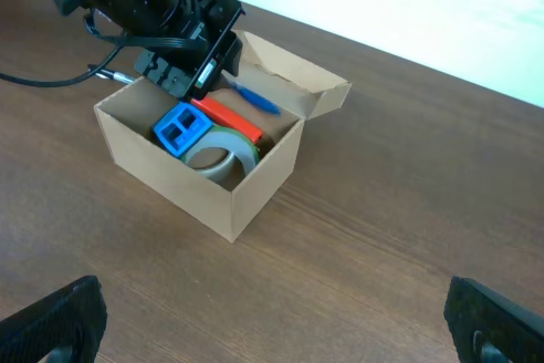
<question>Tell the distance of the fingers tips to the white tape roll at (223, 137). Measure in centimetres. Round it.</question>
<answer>Approximately 34 centimetres.</answer>
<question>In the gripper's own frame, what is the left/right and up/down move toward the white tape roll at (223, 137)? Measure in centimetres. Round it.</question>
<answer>7 centimetres to the left, 8 centimetres down.</answer>
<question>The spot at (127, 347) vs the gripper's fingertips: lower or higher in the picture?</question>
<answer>Lower.</answer>
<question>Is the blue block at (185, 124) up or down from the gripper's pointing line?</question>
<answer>Down.</answer>
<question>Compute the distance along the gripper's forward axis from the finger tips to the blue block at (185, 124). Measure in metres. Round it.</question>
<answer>Approximately 0.32 metres.</answer>
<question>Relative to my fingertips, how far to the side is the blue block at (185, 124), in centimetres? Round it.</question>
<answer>11 centimetres to the left.</answer>
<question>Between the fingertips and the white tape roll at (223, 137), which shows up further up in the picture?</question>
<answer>The white tape roll at (223, 137).</answer>
